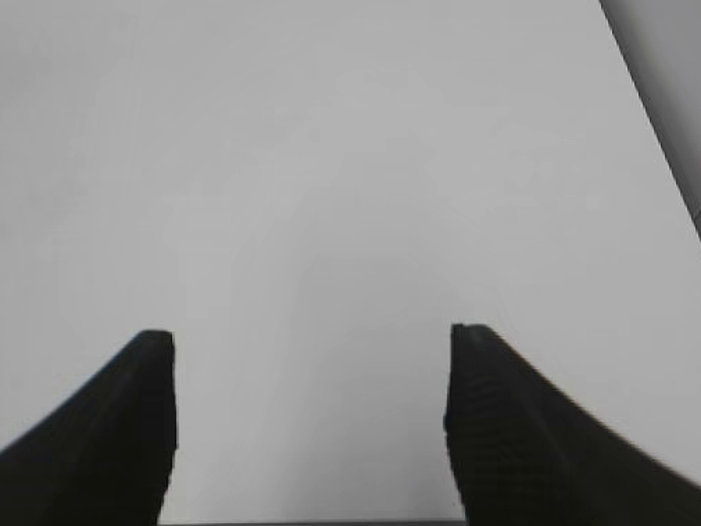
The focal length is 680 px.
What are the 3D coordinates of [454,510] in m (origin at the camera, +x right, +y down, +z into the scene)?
(0.050, 0.119, 0.337)

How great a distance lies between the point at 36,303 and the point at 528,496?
357mm

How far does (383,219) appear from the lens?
1.396ft

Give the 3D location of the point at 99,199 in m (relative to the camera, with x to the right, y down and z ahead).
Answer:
(-0.158, -0.040, 0.423)

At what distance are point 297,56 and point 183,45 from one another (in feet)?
0.283

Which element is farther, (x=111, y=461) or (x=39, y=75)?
(x=39, y=75)

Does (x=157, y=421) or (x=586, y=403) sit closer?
(x=157, y=421)

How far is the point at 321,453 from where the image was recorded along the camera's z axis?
1.137 feet

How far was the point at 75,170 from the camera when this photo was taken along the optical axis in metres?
0.435

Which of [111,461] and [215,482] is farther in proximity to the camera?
[215,482]

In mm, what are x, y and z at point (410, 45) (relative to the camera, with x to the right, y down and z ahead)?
(45, -166, 516)

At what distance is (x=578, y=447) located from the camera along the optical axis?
0.083 m

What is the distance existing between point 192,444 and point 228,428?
0.064ft

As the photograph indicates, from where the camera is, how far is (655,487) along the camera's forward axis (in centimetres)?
7.5

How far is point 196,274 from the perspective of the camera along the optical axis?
0.398 m

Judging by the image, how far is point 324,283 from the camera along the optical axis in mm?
399

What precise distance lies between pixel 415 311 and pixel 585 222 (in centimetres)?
12.8

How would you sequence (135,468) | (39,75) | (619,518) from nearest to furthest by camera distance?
(619,518)
(135,468)
(39,75)

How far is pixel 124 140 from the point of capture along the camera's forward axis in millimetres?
450

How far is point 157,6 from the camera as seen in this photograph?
1.731 feet

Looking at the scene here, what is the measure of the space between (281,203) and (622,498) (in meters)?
0.369

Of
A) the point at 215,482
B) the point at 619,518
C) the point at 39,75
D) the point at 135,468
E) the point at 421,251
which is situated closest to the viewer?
the point at 619,518

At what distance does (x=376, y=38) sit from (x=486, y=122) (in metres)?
0.114
